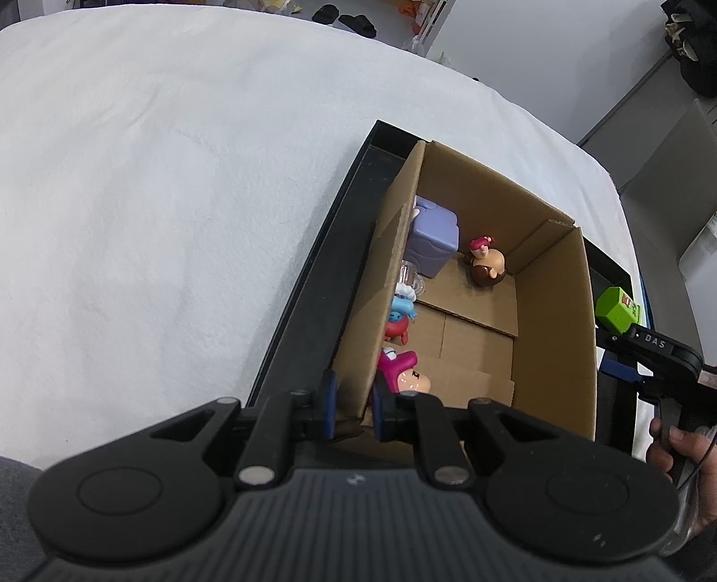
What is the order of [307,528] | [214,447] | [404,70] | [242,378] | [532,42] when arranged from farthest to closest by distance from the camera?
[532,42], [404,70], [242,378], [214,447], [307,528]

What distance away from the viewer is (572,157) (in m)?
0.476

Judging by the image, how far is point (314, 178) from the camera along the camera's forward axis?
285 mm

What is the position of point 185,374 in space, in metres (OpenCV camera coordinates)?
(-0.110, 0.049, 0.195)

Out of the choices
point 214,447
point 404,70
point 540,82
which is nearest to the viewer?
point 214,447

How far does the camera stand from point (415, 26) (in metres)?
1.412

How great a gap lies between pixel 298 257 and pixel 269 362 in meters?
0.083

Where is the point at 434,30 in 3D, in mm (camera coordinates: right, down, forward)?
(342, -1152, 1054)

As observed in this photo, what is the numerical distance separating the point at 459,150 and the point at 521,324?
0.237 metres

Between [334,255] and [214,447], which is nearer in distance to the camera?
[214,447]

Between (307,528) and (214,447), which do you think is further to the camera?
(214,447)

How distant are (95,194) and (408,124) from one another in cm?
34.9

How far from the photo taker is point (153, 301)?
8.08 inches

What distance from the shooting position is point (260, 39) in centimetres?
37.2

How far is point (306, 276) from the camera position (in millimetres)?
239

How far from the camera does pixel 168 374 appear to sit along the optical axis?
191 millimetres

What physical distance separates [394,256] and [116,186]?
0.251m

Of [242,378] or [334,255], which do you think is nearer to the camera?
[242,378]

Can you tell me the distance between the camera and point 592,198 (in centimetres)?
43.6

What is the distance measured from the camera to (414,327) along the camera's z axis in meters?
0.244

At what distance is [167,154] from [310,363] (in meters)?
0.231

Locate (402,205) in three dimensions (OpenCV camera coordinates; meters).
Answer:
(0.027, -0.053, 0.180)

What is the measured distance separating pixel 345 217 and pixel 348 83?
0.231 m
